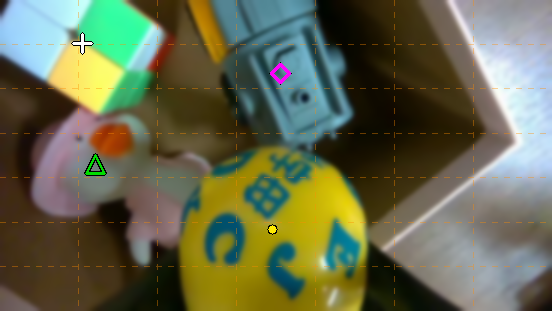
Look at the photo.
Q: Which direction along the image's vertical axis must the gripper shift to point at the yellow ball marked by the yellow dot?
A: up
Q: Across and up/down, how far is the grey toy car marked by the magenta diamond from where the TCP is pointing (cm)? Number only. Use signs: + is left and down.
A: [-0.2, -5.2]
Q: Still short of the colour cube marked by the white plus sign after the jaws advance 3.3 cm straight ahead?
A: yes
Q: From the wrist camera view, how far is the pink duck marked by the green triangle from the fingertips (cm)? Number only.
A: 10.3
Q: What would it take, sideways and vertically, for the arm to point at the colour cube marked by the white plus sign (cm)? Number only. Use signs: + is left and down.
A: [8.4, -6.3]
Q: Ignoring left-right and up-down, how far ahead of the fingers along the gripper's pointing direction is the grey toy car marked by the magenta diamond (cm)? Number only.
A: 4.6
